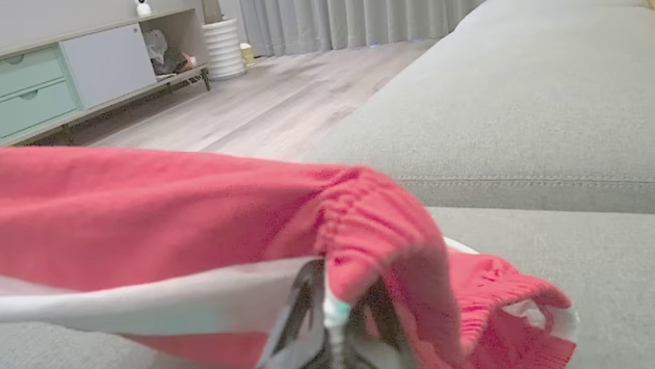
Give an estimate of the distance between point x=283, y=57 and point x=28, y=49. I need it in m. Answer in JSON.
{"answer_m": 2.18}
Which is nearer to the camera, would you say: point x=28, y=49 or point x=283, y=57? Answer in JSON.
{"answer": "point x=28, y=49"}
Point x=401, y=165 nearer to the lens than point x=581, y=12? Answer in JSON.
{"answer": true}
